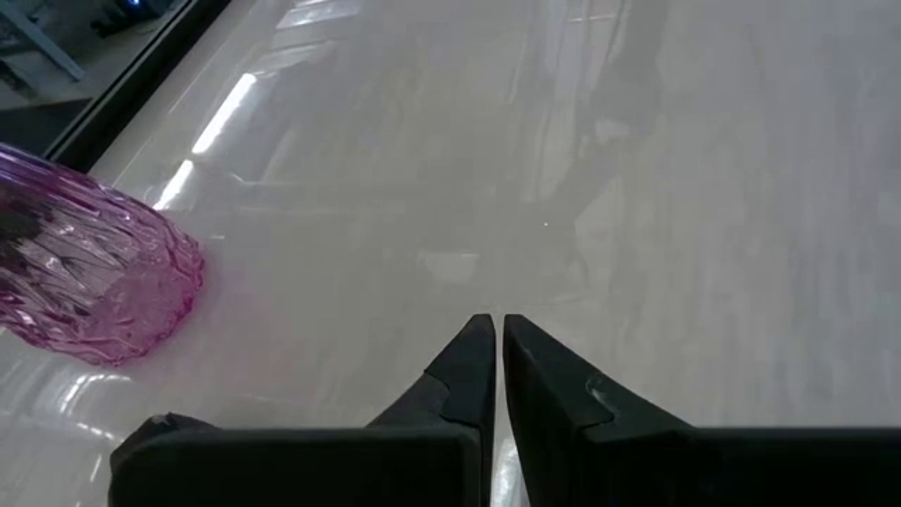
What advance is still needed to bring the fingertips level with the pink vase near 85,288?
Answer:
49 millimeters
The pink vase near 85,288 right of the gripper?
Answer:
Nope
